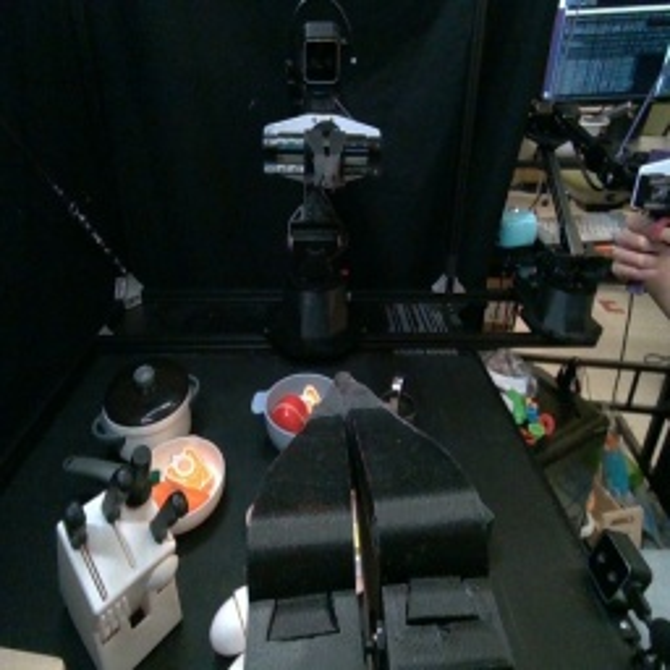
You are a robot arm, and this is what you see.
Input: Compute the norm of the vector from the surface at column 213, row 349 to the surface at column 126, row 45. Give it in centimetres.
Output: 52.4 centimetres
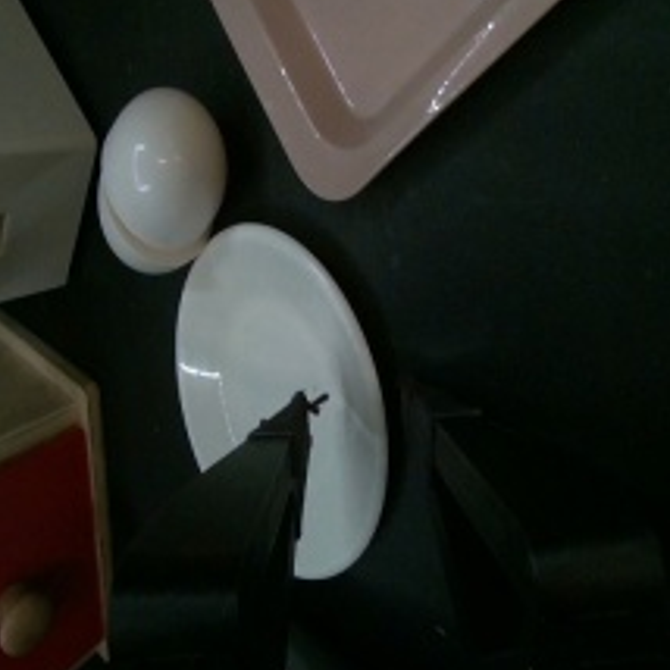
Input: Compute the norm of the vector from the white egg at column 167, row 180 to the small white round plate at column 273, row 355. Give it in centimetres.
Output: 5.6 centimetres
